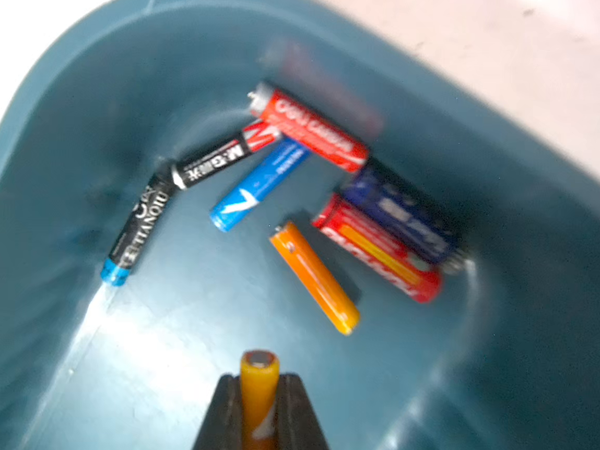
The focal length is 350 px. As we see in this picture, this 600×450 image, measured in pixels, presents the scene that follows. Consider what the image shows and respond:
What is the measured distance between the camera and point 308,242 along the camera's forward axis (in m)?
0.135

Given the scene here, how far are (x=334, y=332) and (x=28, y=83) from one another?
124 mm

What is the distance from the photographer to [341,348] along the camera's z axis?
0.145 m

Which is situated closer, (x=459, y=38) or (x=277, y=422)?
(x=277, y=422)

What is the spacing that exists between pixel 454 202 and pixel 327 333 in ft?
0.210

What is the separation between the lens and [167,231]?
0.130 metres

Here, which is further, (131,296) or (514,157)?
(131,296)

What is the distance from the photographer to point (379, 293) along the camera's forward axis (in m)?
0.142

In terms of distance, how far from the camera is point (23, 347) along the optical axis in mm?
113

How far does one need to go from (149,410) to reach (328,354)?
7.6 centimetres

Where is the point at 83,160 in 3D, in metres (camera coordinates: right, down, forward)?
(-0.063, -0.018, 0.093)

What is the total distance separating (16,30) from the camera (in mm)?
112

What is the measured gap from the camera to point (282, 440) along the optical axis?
0.260ft

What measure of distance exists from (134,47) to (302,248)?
0.084 m

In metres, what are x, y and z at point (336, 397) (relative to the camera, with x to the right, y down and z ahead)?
(0.013, 0.063, 0.148)

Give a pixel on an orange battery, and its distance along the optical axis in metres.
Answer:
(259,365), 0.084 metres

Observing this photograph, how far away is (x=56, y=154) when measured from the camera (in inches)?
3.19
